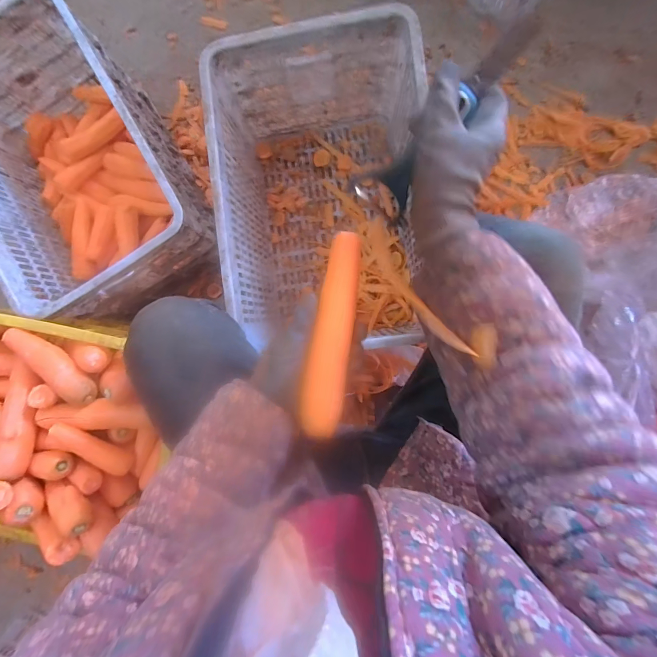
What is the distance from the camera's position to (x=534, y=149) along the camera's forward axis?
2.591ft

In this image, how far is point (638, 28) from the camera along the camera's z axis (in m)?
0.79

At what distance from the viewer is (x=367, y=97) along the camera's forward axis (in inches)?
30.08

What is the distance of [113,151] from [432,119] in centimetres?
82.0

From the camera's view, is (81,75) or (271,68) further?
(81,75)

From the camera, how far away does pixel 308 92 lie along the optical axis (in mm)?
670

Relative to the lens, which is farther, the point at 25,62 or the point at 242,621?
the point at 25,62

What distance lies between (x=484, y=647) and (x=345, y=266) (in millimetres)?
259

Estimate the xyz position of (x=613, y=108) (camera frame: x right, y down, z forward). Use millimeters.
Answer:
(672, -520, 783)

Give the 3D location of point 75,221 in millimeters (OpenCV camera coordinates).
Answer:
(-562, -238, 726)

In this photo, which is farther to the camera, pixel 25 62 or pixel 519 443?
pixel 25 62

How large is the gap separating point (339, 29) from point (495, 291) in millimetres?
570

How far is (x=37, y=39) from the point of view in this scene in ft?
2.14

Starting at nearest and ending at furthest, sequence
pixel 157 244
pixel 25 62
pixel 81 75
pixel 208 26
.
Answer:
pixel 157 244, pixel 25 62, pixel 81 75, pixel 208 26

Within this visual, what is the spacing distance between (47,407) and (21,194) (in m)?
0.53

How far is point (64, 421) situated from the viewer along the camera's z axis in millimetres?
531

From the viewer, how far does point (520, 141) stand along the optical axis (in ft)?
2.58

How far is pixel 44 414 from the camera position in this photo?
54.8cm

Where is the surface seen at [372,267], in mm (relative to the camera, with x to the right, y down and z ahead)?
(103, -144, 770)

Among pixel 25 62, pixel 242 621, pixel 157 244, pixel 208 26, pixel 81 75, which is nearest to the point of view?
pixel 242 621

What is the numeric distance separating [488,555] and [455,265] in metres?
0.19

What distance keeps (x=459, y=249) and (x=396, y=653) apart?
0.24m

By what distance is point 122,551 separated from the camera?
0.851 ft
